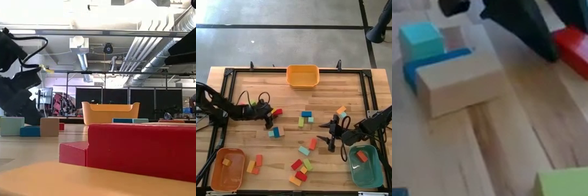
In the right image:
Is the separation between point [566, 127] and the camera under 200 millimeters?
Options: No | Yes
Answer:
No
How much extra depth does point [466, 15] have over point [513, 15]?
Options: 40 millimeters | 72 millimeters
Answer:
72 millimeters
Say how far point [566, 127] is from point [513, 15].
Options: 114 millimeters | 79 millimeters
Answer:
114 millimeters
i need the depth for point [535, 56]
Options: 392 millimeters | 194 millimeters
Answer:
392 millimeters
is the camera less than 700 millimeters away from point [438, 100]
Options: No | Yes
Answer:
Yes
